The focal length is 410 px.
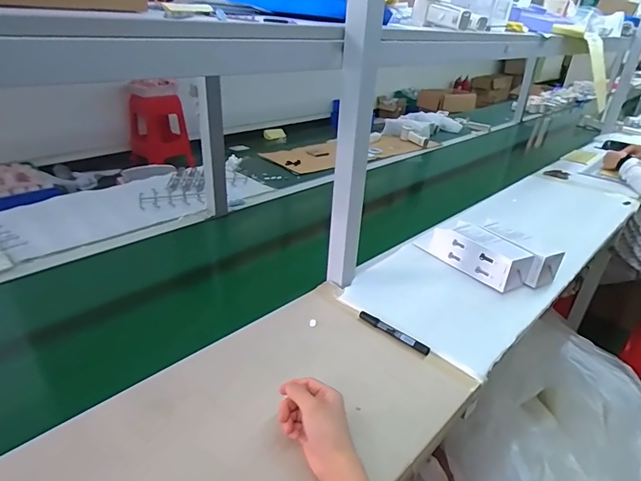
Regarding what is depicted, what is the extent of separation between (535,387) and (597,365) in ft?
0.541

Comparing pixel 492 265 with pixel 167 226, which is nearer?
pixel 492 265

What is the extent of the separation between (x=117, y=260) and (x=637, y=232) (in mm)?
1664

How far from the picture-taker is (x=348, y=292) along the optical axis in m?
0.796

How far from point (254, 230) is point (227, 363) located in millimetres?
706

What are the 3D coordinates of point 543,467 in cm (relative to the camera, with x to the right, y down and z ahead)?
(46.3, 47.1, 85.9)

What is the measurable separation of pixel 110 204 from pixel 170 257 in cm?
21.9

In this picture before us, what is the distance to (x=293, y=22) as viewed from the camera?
1.850ft

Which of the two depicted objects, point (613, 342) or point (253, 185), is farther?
point (613, 342)

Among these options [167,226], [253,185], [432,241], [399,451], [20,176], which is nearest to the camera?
[399,451]

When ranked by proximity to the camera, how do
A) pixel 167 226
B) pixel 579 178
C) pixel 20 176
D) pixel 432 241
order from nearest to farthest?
pixel 432 241 → pixel 167 226 → pixel 579 178 → pixel 20 176

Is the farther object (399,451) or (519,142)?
(519,142)

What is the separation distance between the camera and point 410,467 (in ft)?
1.636

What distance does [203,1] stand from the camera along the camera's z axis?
59.1 cm

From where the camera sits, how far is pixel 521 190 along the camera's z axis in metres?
1.318

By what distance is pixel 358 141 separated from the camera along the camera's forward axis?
683 millimetres

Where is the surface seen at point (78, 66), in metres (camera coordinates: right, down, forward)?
(-0.302, -0.218, 0.518)

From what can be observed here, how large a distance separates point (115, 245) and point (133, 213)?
0.123 metres

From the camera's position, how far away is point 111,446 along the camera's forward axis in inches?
19.40

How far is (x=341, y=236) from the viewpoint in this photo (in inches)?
30.31

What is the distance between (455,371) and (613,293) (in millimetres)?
1592

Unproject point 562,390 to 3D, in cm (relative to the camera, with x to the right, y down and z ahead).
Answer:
(64.8, 40.1, 111.1)

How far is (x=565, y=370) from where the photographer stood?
3.666 ft
